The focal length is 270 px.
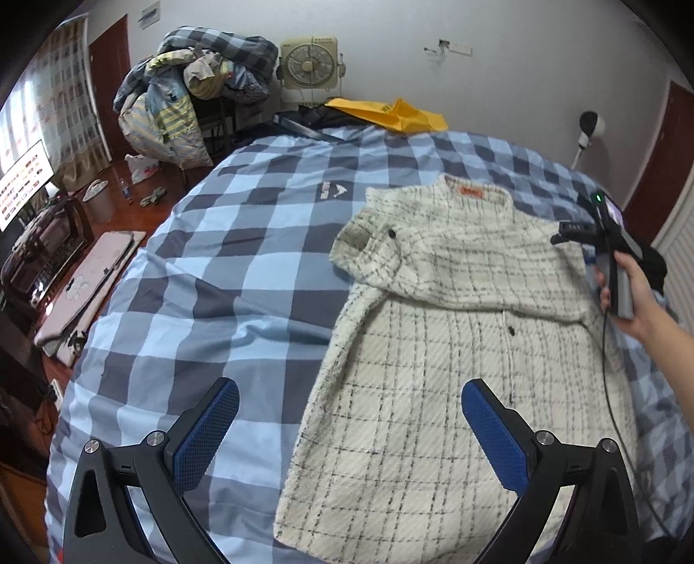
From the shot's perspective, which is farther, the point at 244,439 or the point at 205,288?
the point at 205,288

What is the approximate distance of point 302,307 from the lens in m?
0.319

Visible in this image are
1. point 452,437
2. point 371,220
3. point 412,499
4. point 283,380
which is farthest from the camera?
point 371,220

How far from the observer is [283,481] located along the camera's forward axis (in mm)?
201

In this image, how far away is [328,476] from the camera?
0.664ft

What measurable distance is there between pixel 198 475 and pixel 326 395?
18.6 centimetres

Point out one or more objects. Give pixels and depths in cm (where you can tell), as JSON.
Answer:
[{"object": "yellow bag", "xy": [391, 115], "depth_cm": 62.4}, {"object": "orange label", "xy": [473, 191], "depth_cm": 49.5}, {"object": "fan", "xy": [308, 63]}, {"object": "cream checked jacket", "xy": [456, 347], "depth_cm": 28.3}, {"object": "blue checked bedcover", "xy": [226, 260], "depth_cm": 36.3}, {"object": "mat", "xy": [87, 286]}]

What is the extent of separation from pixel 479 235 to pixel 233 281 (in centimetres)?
39.6

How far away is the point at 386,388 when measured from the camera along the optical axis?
25.6 cm

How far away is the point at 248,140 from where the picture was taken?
65.7 cm

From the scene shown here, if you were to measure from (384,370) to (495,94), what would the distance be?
77.50 inches

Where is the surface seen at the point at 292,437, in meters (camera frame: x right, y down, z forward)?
(-0.057, 0.131, 0.228)

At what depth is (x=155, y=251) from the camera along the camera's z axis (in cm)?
37.7

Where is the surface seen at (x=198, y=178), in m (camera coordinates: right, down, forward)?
(-0.942, -0.747, 1.319)

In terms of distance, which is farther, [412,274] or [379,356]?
[412,274]

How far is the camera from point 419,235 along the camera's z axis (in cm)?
39.5

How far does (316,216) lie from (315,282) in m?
0.145

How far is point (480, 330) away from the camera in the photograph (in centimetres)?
30.0
